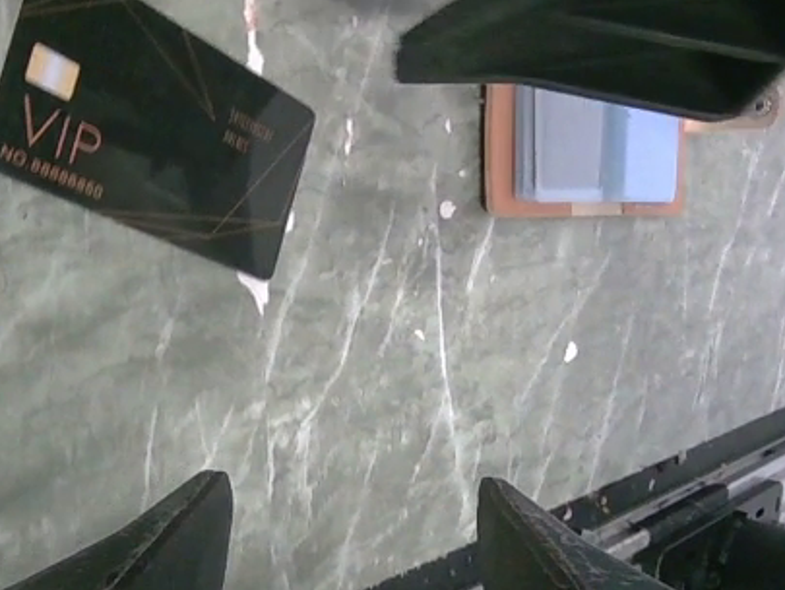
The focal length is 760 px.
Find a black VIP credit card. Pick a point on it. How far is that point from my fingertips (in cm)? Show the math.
Where the fingertips would meet: pixel (365, 489), depth ~ 14.9 cm
Black VIP credit card: pixel (121, 115), depth ~ 18.8 cm
Forward = object depth - fingertip depth = 18.8 - 14.9 = 3.9 cm
Right of the fingertips ~ -6.0 cm
Down from the fingertips ~ -8.8 cm
Distance = sqrt(forward**2 + right**2 + down**2) = sqrt(3.9**2 + (-6.0)**2 + (-8.8)**2) = 11.3 cm
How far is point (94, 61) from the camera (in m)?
0.18
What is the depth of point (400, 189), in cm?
25.8
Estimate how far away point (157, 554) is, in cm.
9.9
